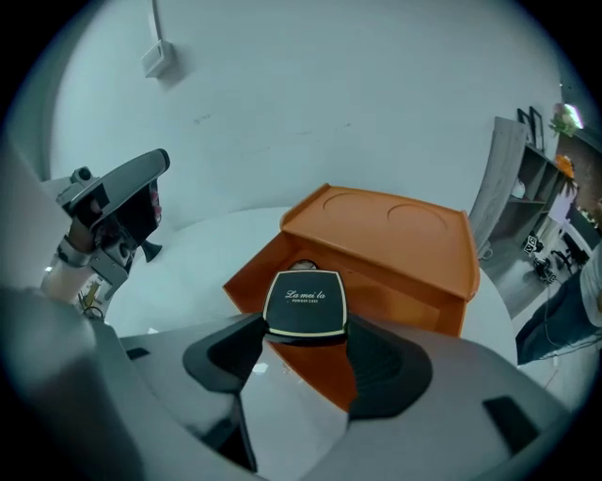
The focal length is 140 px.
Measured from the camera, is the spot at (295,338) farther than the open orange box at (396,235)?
no
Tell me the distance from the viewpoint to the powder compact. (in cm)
9.6 cm
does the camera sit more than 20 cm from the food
I can't see the food here.
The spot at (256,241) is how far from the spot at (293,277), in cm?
23.0 cm
